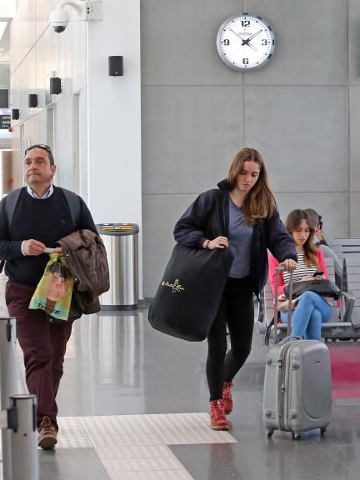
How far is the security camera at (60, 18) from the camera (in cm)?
1350.0
